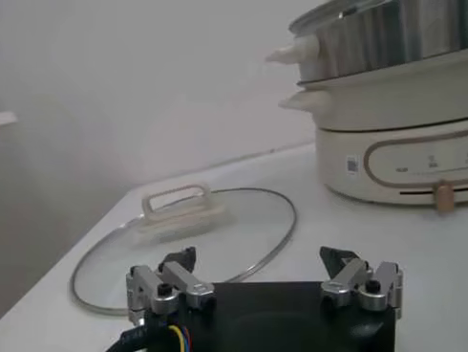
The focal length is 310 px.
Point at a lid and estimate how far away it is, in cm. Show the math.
Position in the image: (234, 223)
Endpoints: (72, 274), (293, 208)
Size in pixels = √((293 - 72)² + (274 - 208)²) = 231 px
True size ≈ 29.0 cm
Depth = focal length · true size / size in pixels = 310 · 29.0 / 231 = 38.9 cm
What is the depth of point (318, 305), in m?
0.148
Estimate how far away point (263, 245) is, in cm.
34.3
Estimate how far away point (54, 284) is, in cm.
37.6
